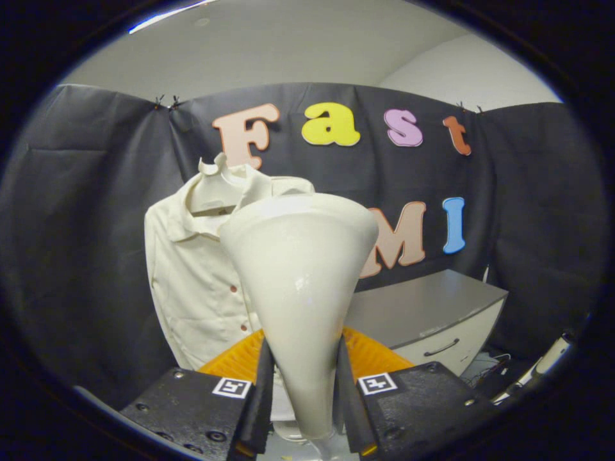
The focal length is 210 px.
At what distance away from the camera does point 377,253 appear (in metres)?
0.734

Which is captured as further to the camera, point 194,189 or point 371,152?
point 371,152

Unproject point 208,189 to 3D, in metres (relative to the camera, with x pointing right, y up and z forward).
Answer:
(-0.183, 0.089, 0.345)

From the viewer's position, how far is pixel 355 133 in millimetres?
686

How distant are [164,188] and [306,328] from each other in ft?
2.471

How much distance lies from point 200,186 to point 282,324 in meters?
0.348

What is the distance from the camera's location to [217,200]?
34.7 centimetres

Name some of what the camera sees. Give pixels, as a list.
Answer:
- grey cabinet (430,307)
- white steamer (298,282)
- cream shirt (194,282)

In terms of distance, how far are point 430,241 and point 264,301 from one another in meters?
0.856

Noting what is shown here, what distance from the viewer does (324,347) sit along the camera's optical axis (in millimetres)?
96

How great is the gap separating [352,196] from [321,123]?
339 mm

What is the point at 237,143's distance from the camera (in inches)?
25.88

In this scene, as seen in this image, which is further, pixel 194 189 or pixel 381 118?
pixel 381 118

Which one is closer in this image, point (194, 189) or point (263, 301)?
point (263, 301)

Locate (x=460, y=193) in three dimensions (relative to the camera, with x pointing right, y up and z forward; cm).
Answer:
(72.7, 20.8, 76.3)

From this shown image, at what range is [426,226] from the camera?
75.3 cm

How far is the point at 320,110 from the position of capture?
2.171 feet

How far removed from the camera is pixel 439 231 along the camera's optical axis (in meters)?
0.763
